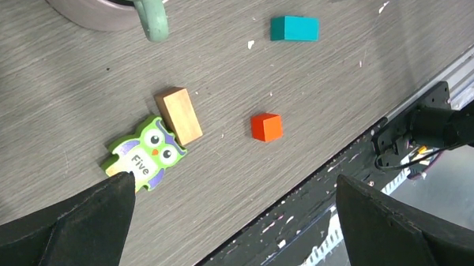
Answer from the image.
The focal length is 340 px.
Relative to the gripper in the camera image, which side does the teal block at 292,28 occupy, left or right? Right
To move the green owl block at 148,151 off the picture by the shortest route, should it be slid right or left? Left
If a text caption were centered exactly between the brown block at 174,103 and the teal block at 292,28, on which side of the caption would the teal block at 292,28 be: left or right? Right
